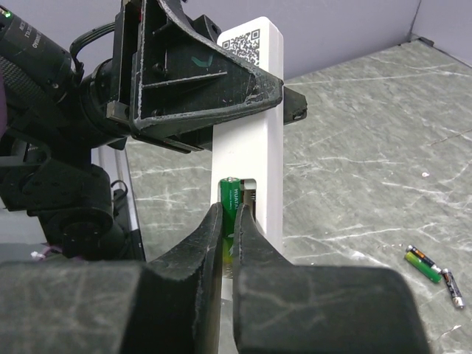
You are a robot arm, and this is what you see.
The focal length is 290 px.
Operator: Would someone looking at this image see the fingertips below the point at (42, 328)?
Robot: No.
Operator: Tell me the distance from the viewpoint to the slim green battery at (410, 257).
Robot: 358 millimeters.
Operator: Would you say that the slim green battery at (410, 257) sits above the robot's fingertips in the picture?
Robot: No.
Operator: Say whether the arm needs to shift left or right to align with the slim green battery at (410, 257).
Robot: Right.
